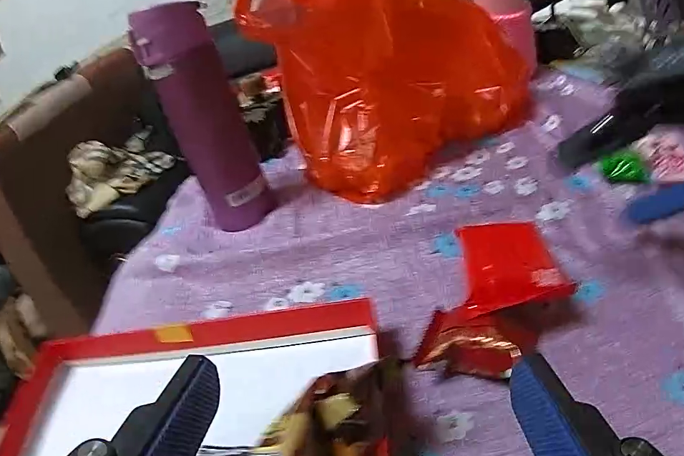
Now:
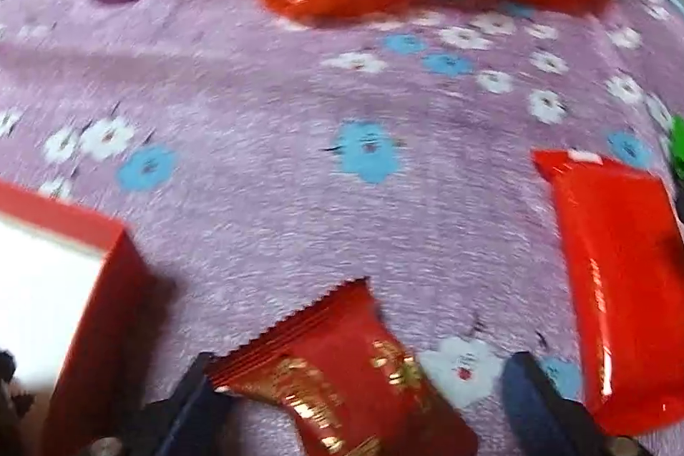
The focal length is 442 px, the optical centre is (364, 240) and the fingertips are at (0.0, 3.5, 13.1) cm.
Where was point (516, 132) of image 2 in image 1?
[517, 205]
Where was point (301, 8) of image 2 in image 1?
[375, 194]
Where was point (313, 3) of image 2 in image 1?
[381, 189]
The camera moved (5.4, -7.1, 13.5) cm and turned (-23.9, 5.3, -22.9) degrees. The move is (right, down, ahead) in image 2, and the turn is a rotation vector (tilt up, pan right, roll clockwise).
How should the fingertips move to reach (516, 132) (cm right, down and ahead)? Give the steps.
Same point in image 1: (517, 205)
Lens distortion: too large to triangulate
Depth by eye ≈ 17.8 cm
Right of the camera ≈ 6.5 cm
Down from the camera ≈ -4.6 cm
Offset = (right, down, depth) - fingertips = (6.5, -4.6, 17.8) - (0.0, 3.5, 13.1) = (6.5, -8.1, 4.7) cm
If I closed now, would that point be between the fingertips? no
